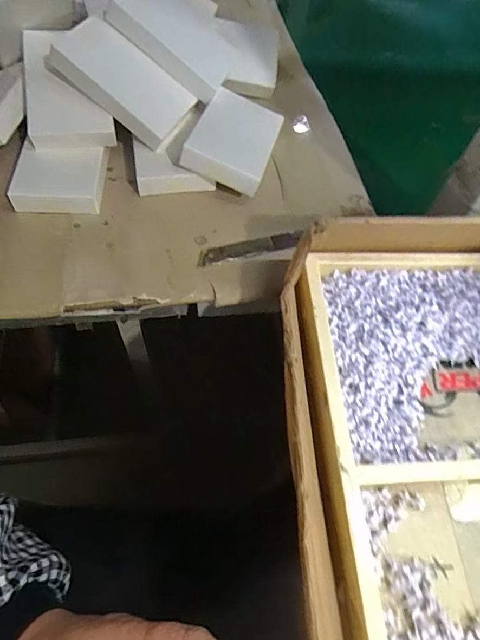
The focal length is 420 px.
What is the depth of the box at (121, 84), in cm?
38.1
